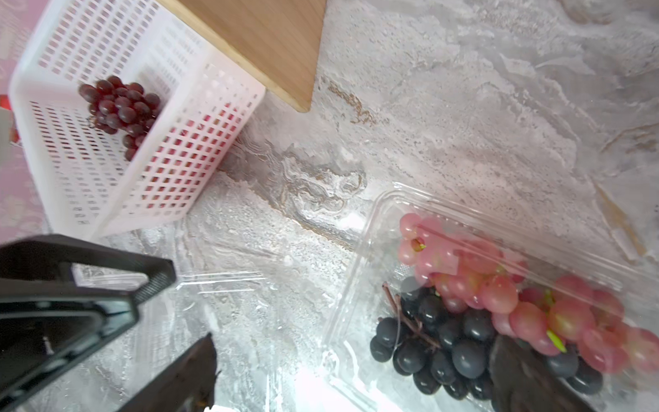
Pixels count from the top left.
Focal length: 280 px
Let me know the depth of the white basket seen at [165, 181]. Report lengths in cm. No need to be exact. Close to 30 cm.
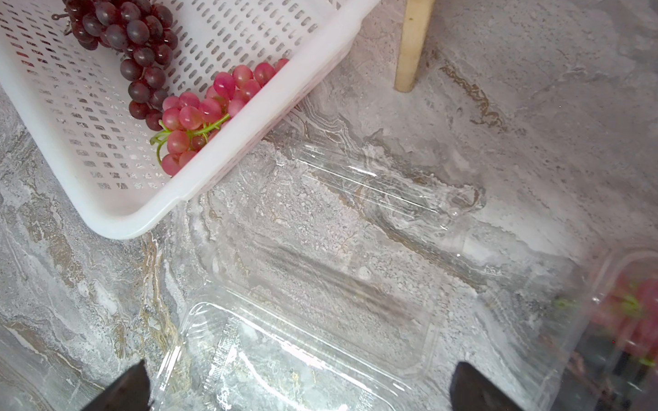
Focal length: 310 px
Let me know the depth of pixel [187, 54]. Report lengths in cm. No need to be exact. Close to 30 cm.
